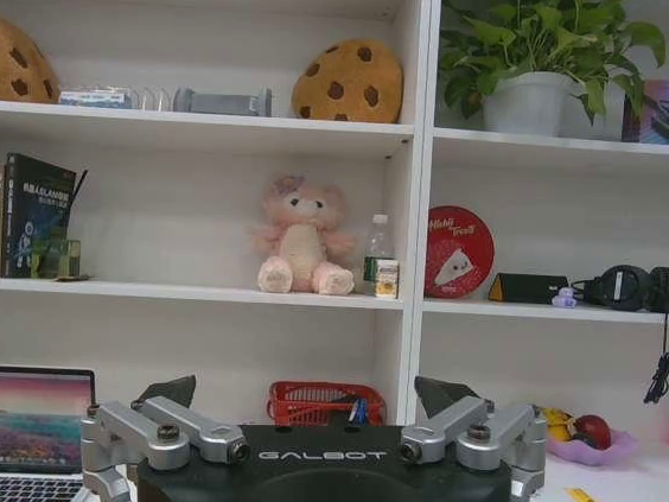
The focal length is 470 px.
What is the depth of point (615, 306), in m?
1.015
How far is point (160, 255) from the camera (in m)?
1.146
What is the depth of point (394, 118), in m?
1.014
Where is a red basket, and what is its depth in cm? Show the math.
Pixel: (295, 402)
Edges: (268, 404), (384, 404)
Size in the image = 384 - 268 = 116 px
True size: about 25.1 cm
Depth = focal length * true size / size in the image = 470 * 25.1 / 116 = 101.7 cm
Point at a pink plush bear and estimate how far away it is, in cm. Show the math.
Pixel: (304, 245)
Edges: (255, 236), (348, 236)
Size in the image = 348 - 255 = 93 px
True size: about 20.9 cm
Depth = focal length * true size / size in the image = 470 * 20.9 / 93 = 105.6 cm
